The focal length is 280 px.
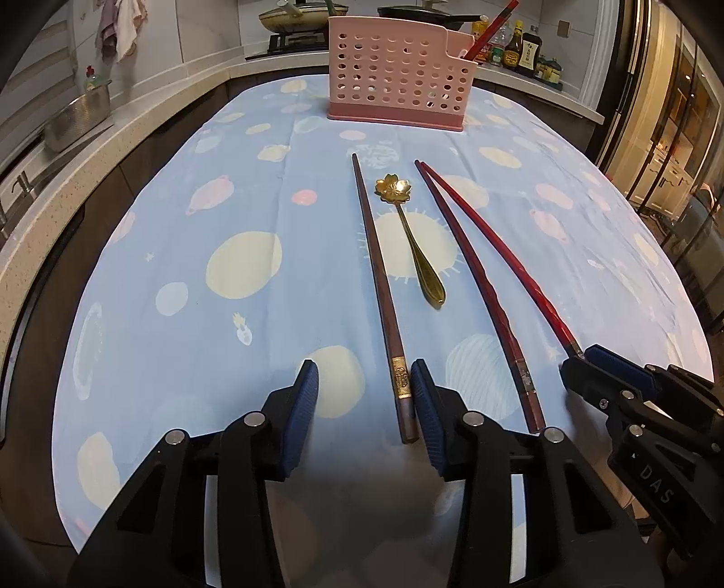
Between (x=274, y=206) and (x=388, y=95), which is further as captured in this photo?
(x=388, y=95)

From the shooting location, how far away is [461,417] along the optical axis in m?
0.08

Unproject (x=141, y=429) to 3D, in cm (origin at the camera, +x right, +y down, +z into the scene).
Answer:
(-11.4, 7.0, 9.6)

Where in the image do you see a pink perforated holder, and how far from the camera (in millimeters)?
(400, 81), 264 millimeters

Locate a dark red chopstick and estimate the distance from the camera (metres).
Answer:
(486, 289), 0.154 metres

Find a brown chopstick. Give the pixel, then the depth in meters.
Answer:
(379, 280), 0.157 meters

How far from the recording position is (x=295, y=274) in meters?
0.16

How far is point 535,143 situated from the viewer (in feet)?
1.08

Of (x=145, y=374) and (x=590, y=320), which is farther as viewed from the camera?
(x=590, y=320)

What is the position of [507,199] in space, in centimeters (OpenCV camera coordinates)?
(13.2, -8.5, 21.8)

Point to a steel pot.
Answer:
(77, 122)

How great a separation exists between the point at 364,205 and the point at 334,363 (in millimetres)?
119

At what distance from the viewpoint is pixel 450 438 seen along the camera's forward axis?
7.0 centimetres

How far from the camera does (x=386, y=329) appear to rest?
0.14 metres

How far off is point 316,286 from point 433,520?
0.434 feet

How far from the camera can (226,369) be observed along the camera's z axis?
121 millimetres

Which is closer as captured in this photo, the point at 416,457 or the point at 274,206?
the point at 416,457

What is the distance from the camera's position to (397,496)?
0.09 metres

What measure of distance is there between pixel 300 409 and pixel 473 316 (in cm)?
10.3

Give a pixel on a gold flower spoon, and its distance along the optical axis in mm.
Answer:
(409, 230), 183 mm

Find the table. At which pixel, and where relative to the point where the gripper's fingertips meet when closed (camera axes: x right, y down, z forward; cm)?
(181, 253), offset (-12.8, -6.3, 3.4)

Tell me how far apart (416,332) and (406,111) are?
0.978 ft

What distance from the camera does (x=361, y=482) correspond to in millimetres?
95
